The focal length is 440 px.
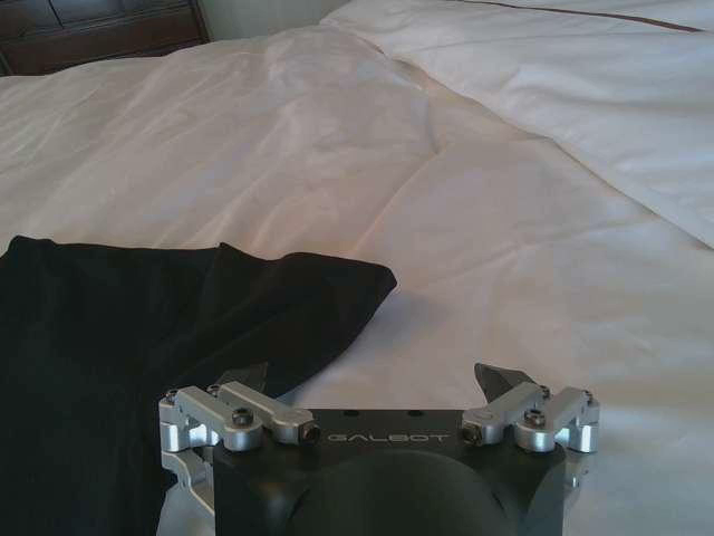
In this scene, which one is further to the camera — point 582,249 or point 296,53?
point 296,53

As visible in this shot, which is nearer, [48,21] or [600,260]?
[600,260]

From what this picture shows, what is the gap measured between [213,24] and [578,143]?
3.26m

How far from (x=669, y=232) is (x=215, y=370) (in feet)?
1.02

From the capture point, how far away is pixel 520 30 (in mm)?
531

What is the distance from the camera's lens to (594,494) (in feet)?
0.60

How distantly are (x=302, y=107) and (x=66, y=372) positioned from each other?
0.47m

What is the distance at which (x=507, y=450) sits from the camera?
115 mm

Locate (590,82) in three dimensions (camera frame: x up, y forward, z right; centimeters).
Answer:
(17.2, 39.2, 21.6)

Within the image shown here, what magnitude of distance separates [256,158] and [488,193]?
11.67 inches

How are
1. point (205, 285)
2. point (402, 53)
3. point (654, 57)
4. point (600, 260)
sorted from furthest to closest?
point (402, 53) → point (654, 57) → point (205, 285) → point (600, 260)

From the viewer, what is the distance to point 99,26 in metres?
2.45

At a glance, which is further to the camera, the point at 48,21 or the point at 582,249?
the point at 48,21

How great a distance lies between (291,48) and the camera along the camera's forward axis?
37.68 inches

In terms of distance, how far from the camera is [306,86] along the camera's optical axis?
2.304 ft

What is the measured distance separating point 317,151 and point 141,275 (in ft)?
0.82

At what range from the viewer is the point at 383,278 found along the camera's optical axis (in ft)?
0.93

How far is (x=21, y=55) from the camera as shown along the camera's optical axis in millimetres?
2444

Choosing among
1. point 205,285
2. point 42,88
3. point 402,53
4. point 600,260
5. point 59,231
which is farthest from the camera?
point 42,88

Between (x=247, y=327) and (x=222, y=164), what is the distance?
0.31 m

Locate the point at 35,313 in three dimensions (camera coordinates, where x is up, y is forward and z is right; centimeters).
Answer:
(-3.1, 32.9, -24.0)

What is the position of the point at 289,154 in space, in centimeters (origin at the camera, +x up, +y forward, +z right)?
(13.9, 51.6, -7.3)

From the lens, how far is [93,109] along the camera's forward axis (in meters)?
0.81
